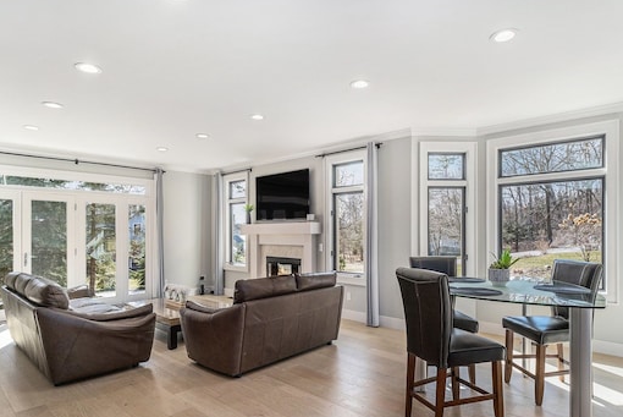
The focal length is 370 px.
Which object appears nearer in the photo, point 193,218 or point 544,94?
point 544,94

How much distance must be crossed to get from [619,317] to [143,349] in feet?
16.6

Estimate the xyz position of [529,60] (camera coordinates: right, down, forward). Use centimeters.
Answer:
(176, -119, 295)

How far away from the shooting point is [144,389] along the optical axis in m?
3.22

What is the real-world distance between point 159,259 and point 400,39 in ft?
20.7

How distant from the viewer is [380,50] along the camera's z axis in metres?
2.83

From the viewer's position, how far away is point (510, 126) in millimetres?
4640

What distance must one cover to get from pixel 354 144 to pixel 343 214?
111 centimetres

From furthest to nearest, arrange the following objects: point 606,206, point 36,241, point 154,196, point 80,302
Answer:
point 154,196, point 36,241, point 80,302, point 606,206

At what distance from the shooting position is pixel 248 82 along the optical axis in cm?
349

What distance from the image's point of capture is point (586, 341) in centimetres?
220

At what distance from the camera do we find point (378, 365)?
3.67m

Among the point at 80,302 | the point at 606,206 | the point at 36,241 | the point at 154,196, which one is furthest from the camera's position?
the point at 154,196

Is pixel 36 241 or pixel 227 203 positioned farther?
pixel 227 203

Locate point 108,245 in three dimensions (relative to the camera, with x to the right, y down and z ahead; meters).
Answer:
(-3.68, 0.68, 6.89)

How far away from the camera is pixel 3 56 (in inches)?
119

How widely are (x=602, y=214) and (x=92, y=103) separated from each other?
5.72 metres

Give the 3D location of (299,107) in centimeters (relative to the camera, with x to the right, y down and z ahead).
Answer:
(-12, -110, 412)

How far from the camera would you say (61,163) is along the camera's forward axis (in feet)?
21.2

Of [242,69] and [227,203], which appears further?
[227,203]

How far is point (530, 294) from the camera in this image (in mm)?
2519

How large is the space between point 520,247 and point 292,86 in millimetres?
3449

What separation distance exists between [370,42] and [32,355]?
438 cm
